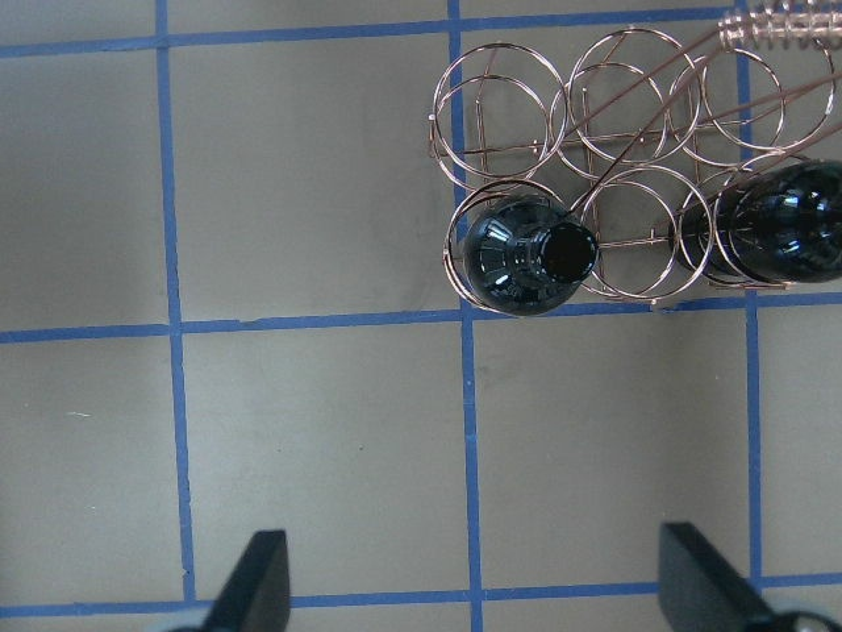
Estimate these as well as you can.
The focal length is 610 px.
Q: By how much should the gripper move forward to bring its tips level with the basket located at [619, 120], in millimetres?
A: 360 millimetres.
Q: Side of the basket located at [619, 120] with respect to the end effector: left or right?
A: Right.
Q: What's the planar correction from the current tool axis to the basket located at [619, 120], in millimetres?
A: 148 millimetres right and 188 millimetres up.
